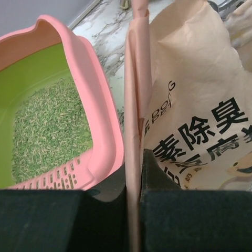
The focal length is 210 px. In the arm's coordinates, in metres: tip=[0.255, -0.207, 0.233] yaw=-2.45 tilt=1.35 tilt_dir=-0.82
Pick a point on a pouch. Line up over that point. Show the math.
Pouch: pixel (212, 120)
Spot straight below the gripper: (178, 197)
Offset right in the image ~ 0.054 m
Offset up in the image ~ 0.027 m
Image right, in the arm's axes = (cos(yaw), sin(yaw)) = (cos(-2.45), sin(-2.45)) = (-0.770, -0.638)
Image up, in the arm's axes = (-sin(yaw), cos(yaw)) = (0.638, -0.770)
Move = offset right * image right + offset up * image up = 0.054 * (-0.770, -0.638) + 0.027 * (0.638, -0.770) = (-0.024, -0.055) m
Target = tip + move = (0.255, -0.207) + (-0.024, -0.055) = (0.231, -0.262) m
Length of the move = sqrt((-0.024)**2 + (-0.055)**2) = 0.060 m
Lined up before moving (within 0.02 m)? 0.060 >= 0.02, so no
